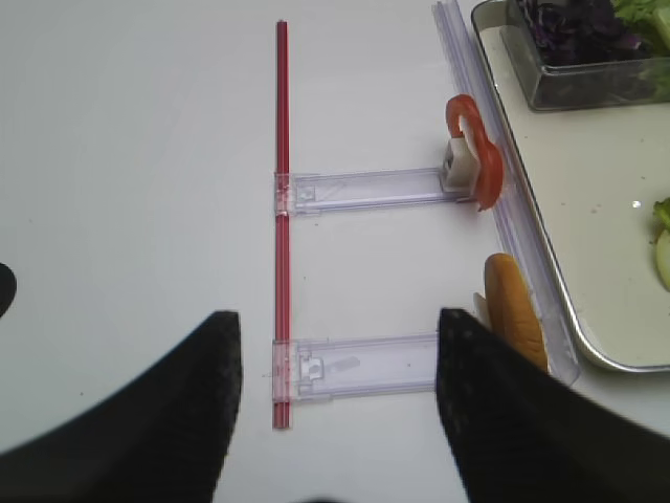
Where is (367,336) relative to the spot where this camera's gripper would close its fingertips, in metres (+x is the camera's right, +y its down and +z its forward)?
(0.020, 0.045, 0.219)

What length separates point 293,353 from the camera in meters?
0.336

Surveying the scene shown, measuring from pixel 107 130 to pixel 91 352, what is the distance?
0.675 ft

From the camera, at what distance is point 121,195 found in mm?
414

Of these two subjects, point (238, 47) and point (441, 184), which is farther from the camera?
point (238, 47)

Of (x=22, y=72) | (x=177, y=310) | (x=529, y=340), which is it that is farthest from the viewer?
(x=22, y=72)

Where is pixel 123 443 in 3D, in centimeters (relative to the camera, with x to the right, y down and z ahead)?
(-2.7, 2.7, 6.6)

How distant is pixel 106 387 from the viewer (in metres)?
0.330

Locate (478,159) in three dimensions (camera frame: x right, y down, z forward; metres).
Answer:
(0.099, -0.047, 0.355)

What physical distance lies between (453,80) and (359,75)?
0.087 meters

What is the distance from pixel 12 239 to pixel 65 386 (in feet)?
0.443

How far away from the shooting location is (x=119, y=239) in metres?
0.391

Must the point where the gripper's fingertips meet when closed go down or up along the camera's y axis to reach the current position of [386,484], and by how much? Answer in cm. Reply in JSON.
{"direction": "down", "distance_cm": 11.7}

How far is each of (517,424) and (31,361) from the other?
356 millimetres

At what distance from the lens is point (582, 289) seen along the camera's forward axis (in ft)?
1.156

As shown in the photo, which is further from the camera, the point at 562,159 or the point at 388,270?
the point at 562,159

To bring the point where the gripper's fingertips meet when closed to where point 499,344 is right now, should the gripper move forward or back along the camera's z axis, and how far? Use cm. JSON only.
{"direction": "back", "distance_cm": 2.3}

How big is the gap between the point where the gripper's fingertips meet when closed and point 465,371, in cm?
3.3

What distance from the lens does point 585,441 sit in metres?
0.065

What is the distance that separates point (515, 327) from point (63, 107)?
0.435m

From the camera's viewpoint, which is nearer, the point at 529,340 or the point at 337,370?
the point at 529,340

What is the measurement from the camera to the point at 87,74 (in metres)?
0.498

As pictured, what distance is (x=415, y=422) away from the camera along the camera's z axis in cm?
31.0

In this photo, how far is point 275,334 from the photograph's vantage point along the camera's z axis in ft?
1.128

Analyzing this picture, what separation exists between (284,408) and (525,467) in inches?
10.46

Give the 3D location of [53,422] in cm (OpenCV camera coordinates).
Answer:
(-17.4, 12.1, 32.0)

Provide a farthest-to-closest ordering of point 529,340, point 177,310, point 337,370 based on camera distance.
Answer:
point 177,310, point 337,370, point 529,340
